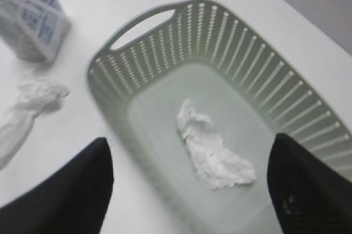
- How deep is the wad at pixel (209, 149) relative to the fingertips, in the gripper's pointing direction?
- about 147 mm
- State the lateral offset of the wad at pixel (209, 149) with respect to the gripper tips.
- 19 mm right
